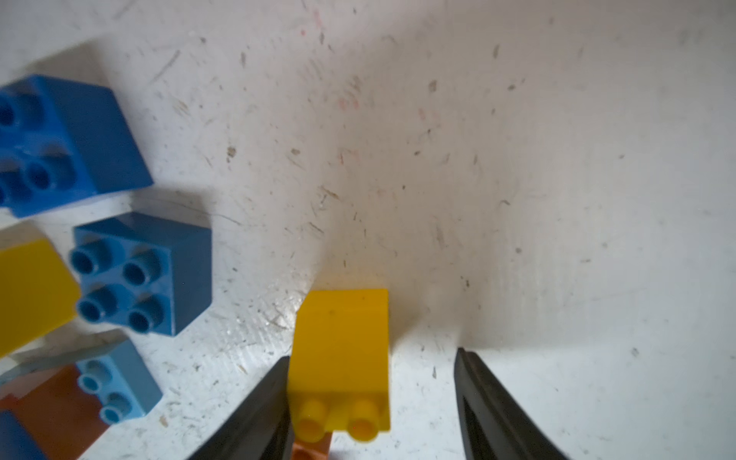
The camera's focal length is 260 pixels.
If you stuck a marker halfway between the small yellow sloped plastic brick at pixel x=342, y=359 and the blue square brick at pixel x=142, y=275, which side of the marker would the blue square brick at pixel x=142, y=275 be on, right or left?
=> left
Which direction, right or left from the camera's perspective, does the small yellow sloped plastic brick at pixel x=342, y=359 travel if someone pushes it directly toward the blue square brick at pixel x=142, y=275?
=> left
